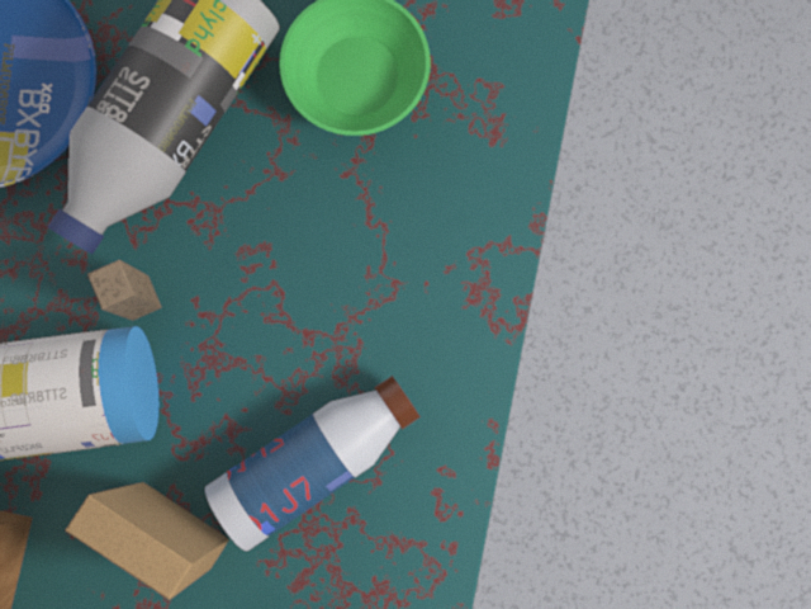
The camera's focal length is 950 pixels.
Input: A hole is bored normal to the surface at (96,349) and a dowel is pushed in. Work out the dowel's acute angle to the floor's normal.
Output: 38 deg
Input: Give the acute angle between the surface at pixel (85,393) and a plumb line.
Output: 83 deg
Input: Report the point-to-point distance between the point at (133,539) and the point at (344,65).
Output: 31.5 centimeters
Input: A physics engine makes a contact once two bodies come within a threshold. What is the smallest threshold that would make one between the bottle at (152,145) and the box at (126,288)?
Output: 1.8 centimeters
